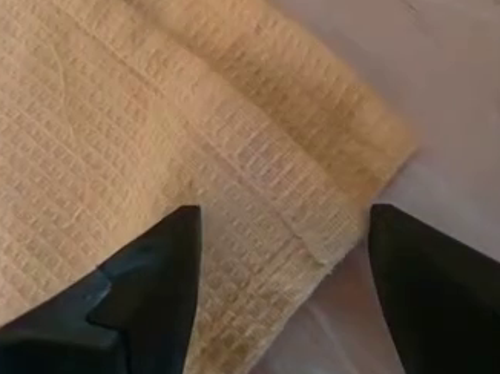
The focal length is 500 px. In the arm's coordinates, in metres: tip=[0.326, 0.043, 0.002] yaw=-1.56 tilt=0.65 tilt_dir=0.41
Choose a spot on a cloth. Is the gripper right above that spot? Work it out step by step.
Cloth: pixel (34, 80)
Going straight down, the gripper lands at: (296, 228)
Error right in the image: about -0.077 m
Error up in the image: about 0.044 m
Image right, in the arm's axes = (cos(yaw), sin(yaw)) = (cos(-1.56), sin(-1.56)) = (0.011, -1.000)
Image up, in the arm's axes = (-sin(yaw), cos(yaw)) = (1.000, 0.011)
Move = error right * image right + error up * image up = -0.077 * (0.011, -1.000) + 0.044 * (1.000, 0.011) = (0.043, 0.077) m
New position = tip + move = (0.326, 0.043) + (0.043, 0.077) = (0.369, 0.120) m
Distance to move = sqrt(0.043^2 + 0.077^2) = 0.088 m
Lined up (within 0.02 m)? 0.088 >= 0.02, so no
